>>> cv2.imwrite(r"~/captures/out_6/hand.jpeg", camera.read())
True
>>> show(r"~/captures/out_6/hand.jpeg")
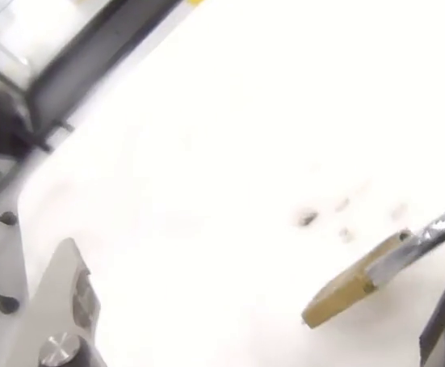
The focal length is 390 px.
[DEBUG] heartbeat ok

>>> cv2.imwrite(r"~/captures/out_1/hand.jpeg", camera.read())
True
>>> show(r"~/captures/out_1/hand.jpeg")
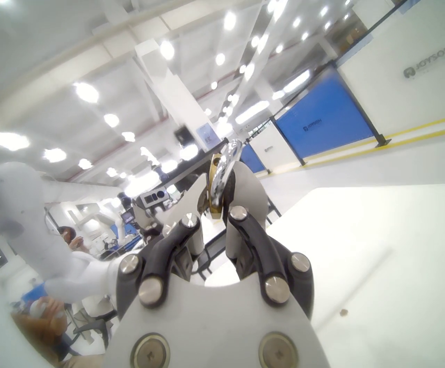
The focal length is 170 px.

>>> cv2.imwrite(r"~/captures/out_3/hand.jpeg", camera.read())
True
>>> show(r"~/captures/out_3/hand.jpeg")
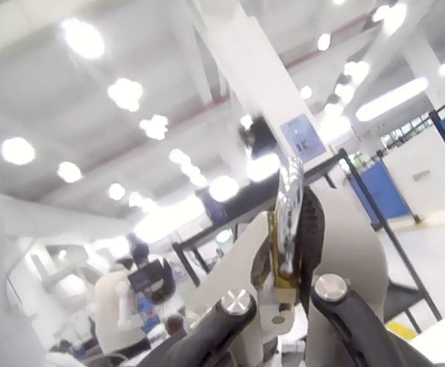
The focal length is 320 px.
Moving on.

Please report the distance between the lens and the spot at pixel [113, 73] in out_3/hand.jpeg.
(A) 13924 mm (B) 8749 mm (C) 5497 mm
(C) 5497 mm
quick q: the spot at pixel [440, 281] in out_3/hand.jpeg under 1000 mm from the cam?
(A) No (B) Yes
(A) No
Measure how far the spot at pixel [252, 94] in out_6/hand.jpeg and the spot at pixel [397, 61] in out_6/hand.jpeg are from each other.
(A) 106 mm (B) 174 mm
(A) 106 mm
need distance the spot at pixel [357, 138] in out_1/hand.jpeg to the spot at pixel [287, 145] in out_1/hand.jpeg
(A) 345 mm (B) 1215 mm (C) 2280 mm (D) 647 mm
(B) 1215 mm
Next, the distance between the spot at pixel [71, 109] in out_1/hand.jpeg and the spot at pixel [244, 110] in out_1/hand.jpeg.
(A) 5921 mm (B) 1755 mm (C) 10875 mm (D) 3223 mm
(A) 5921 mm
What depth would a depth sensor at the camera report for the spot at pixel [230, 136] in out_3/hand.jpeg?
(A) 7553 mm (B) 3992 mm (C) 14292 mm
(A) 7553 mm
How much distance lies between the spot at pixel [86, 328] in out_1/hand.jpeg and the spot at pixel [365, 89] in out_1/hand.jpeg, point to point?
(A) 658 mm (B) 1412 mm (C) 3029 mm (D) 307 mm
(C) 3029 mm
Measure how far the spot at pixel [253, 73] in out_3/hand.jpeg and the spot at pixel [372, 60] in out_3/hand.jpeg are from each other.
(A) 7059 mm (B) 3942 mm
(B) 3942 mm
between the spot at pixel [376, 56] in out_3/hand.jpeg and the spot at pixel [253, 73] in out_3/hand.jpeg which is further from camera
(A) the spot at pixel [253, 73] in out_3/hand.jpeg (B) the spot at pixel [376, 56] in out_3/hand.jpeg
(B) the spot at pixel [376, 56] in out_3/hand.jpeg
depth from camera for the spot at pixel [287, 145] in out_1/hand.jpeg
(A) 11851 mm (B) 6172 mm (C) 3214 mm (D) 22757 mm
(C) 3214 mm
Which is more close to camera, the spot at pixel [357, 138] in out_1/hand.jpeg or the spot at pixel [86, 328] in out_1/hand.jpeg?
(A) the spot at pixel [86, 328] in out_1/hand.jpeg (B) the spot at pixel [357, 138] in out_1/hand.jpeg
(A) the spot at pixel [86, 328] in out_1/hand.jpeg
